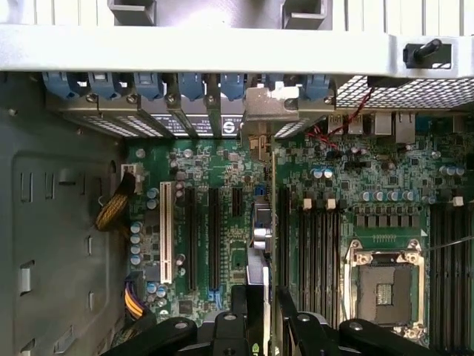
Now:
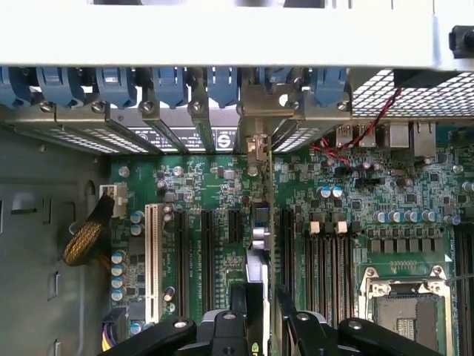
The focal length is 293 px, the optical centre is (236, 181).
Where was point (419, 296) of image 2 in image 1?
[397, 265]
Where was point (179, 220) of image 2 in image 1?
[189, 196]
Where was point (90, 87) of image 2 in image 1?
[126, 83]
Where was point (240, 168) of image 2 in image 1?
[243, 151]
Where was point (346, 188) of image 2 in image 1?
[337, 170]
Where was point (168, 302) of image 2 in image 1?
[179, 267]
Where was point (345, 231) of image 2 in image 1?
[334, 207]
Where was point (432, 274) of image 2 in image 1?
[409, 246]
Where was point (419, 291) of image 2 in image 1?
[397, 260]
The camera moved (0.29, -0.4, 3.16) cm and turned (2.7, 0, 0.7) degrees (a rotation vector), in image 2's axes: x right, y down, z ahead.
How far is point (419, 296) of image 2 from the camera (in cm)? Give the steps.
Match in image 1: (397, 265)
Lens distortion: small
Without the rotation = (397, 265) rotated by (-2.7, 0, -0.7) degrees = (400, 278)
Shift in x = 400 - 419 = -19 px
Pixels from centre = 400 - 236 = 164 px
Depth = (focal length × move right - pixels from centre × move ahead) / shift = (293 × 0.29 - 164 × 3.16) / (-19) = (84.97 - 518.24) / (-19) = -433.27 / (-19) = 22.8 cm
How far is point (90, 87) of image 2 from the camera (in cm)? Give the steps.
Match in image 1: (126, 83)
Lens distortion: small
Without the rotation = (126, 83) rotated by (-2.7, 0, -0.7) degrees = (126, 99)
Shift in x = 126 - 90 = 36 px
Pixels from centre = 126 - 236 = -110 px
Depth = (focal length × move right - pixels from centre × move ahead) / shift = (293 × 0.29 - (-110) × 3.16) / 36 = (84.97 - (-347.6)) / 36 = 432.57 / 36 = 12.0 cm
